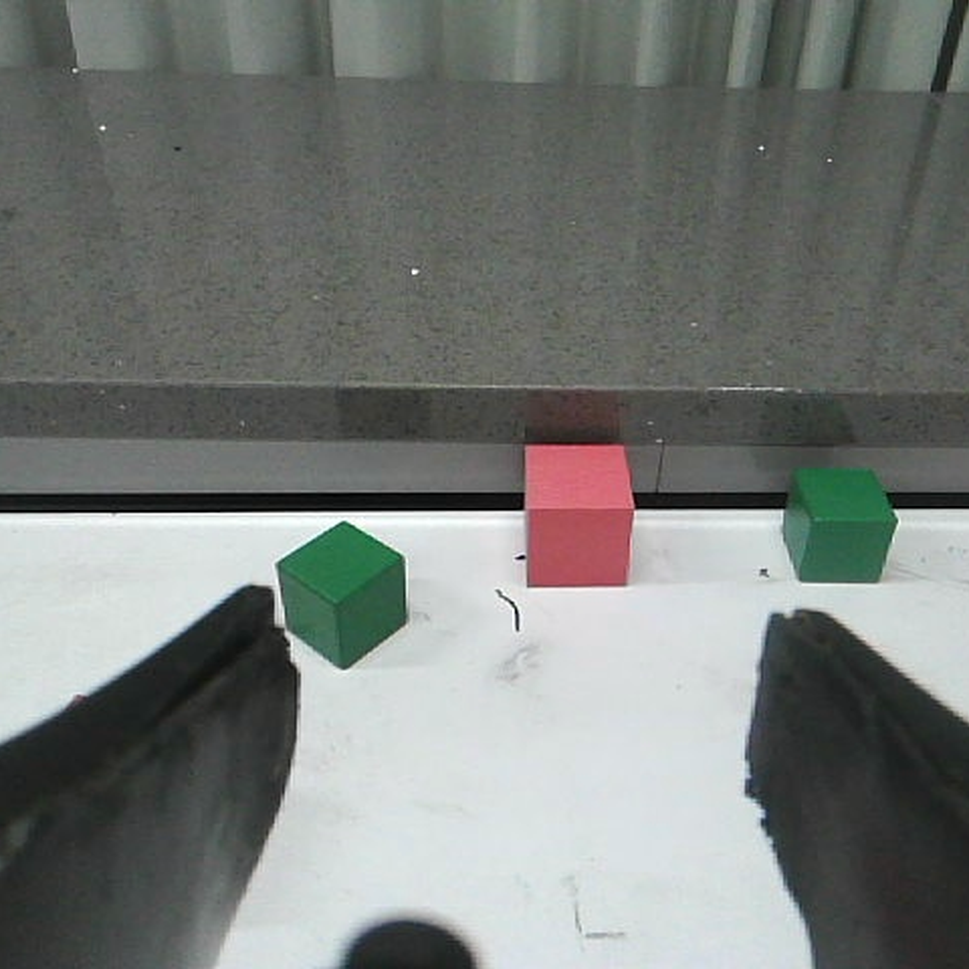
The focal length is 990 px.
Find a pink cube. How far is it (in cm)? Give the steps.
Location: (576, 483)
Edge pixels: (579, 445), (579, 584)
Size in the image = 584 − 445 = 139 px
Real size ≈ 8.1 cm
Distance = focal length × real size / size in the image = 990 × 8.1 / 139 = 57.7 cm
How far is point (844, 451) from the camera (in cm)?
61.4
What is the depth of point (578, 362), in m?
0.601
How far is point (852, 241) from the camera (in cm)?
76.3
